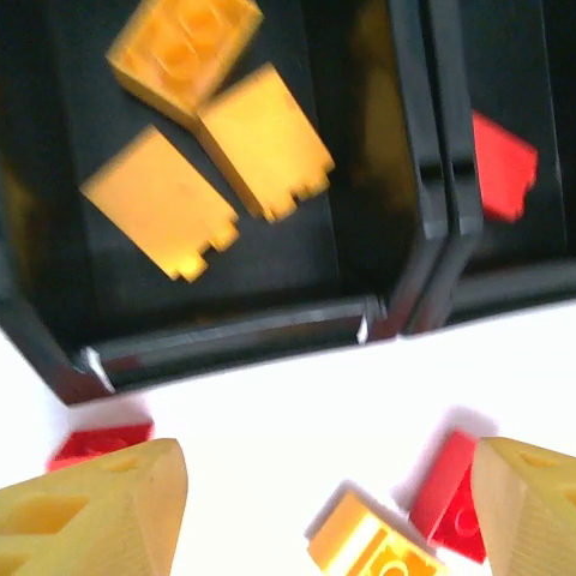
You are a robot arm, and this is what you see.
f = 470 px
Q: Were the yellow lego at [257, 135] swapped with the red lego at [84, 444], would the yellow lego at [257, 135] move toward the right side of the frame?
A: No.
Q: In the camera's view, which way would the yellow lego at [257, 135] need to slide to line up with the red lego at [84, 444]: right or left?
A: Left.
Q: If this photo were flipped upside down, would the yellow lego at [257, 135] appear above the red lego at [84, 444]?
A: No.
